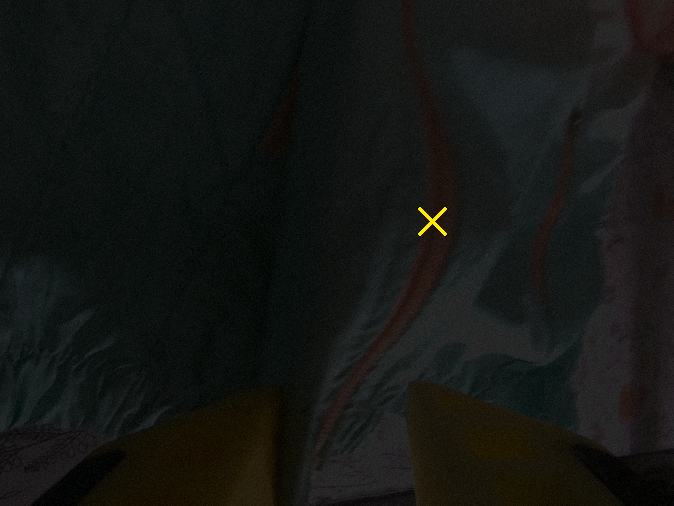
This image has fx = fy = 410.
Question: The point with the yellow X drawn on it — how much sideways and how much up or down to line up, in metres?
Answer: right by 0.028 metres; up by 0.023 metres

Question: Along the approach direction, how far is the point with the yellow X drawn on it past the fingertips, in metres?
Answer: about 0.055 metres

